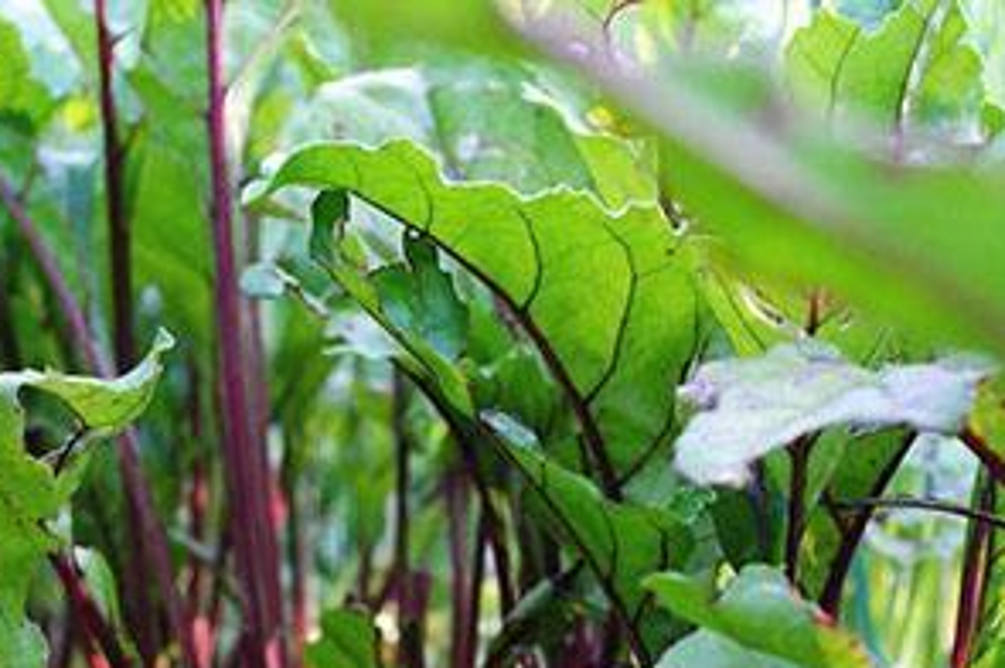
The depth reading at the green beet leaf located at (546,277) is 800 millimetres.
